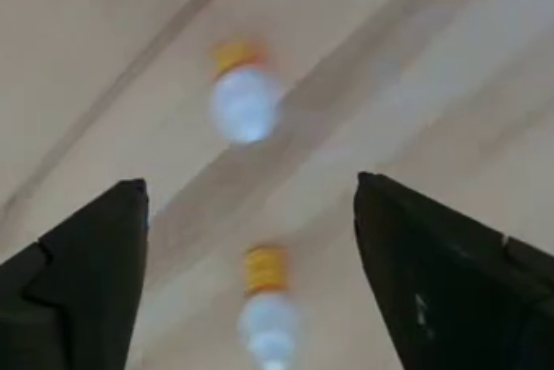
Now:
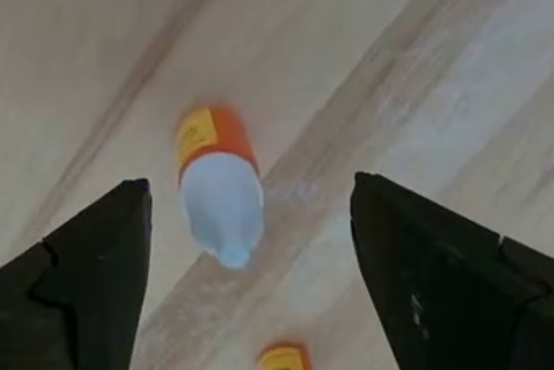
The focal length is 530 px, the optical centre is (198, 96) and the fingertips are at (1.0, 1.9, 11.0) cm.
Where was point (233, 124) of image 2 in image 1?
[262, 53]
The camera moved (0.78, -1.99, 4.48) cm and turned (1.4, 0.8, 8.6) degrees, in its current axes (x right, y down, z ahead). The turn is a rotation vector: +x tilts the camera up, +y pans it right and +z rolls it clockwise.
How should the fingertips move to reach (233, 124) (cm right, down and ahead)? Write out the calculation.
In image 1: (262, 53)
Lens distortion: small
Corrected for the turn = (262, 53) rotated by (-1.4, -0.8, -8.6) degrees = (248, 58)
Shift in y = 58 − 124 = -66 px
Pixels from centre = 58 − 96 = -38 px
Depth = (focal length × move down − pixels from centre × move ahead) ÷ shift = (530 × (-1.99) − (-38) × 4.48) ÷ (-66) = (-1054.7 − (-170.24)) ÷ (-66) = -884.46 ÷ (-66) = 13.4 cm
Right of the camera = (x − centre x) × depth ÷ focal length = (233 − 198) × 13.4 ÷ 530 = 0.9 cm
Down from the camera = (y − centre y) × depth ÷ focal length = (124 − 96) × 13.4 ÷ 530 = 0.7 cm
From the fingertips = (right, down, depth) − fingertips = (0.9, 0.7, 13.4) − (1.0, 1.9, 11.0) = (-0.1, -1.2, 2.4) cm
Between the fingers? no
